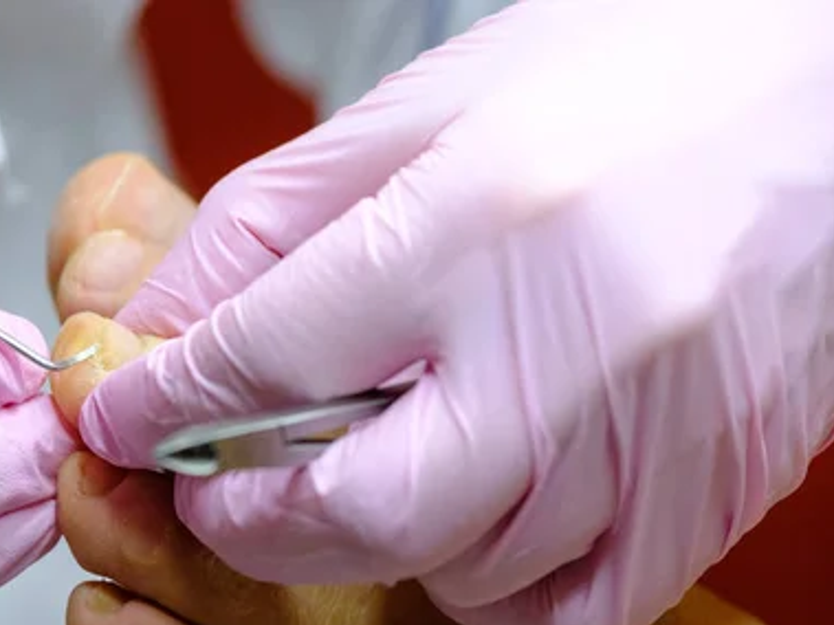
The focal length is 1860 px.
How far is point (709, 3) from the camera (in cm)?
29.6
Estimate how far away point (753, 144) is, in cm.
28.8
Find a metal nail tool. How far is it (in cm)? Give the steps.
Pixel: (269, 436)
Edges: (157, 463), (412, 386)
Size in pixels = √((412 - 157)² + (463 - 386)²) = 266 px
Physical size ≈ 4.1 cm
Distance from the camera = focal length × physical size / size in pixels = 1860 × 4.1 / 266 = 28.7 cm
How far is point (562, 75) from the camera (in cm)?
28.8
